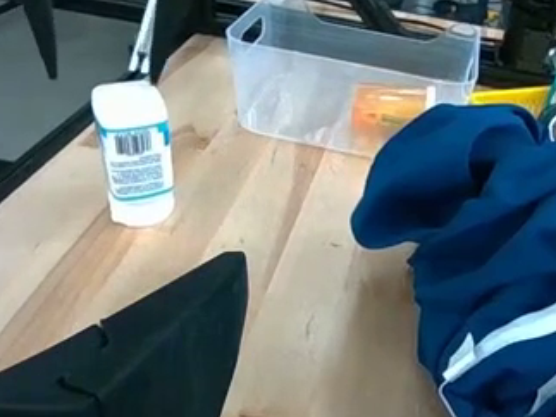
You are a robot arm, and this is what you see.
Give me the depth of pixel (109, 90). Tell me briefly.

It's roughly 13.7 in from the lens.

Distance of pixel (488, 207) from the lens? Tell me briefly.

It's roughly 8.4 in from the lens.

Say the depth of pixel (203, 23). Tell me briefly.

24.5 in from the camera.

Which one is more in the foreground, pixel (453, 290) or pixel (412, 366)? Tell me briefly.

I'd say pixel (453, 290).

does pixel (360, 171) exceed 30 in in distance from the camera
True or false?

false

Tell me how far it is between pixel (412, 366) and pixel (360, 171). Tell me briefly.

About 7.2 in, straight-line.

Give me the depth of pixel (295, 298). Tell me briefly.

Estimated at 13.2 in.

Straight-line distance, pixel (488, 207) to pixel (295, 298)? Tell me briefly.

That's roughly 5.9 in.

